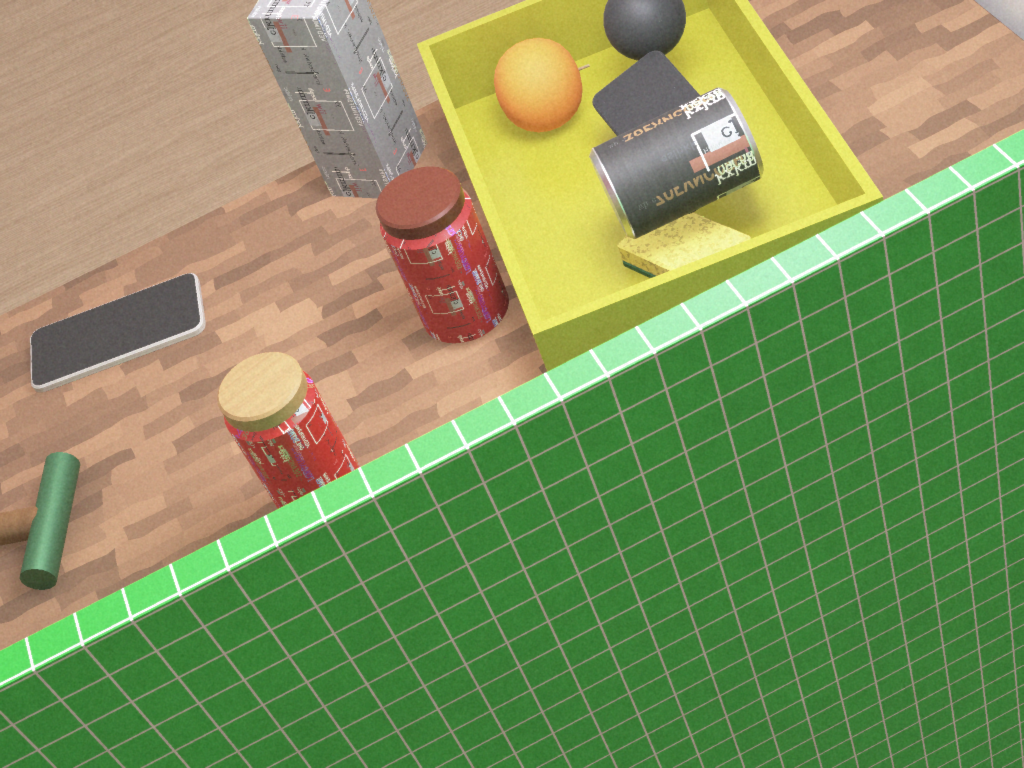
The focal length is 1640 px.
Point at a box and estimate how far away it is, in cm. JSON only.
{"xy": [341, 90], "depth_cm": 130.6}
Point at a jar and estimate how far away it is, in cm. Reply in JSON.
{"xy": [283, 427], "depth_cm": 107.7}
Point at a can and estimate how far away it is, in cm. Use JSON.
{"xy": [677, 162], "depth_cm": 116.7}
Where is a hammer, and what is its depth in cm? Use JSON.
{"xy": [44, 522], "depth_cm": 121.6}
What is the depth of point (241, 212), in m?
1.437
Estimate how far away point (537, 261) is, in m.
1.290
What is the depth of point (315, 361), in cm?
128.8
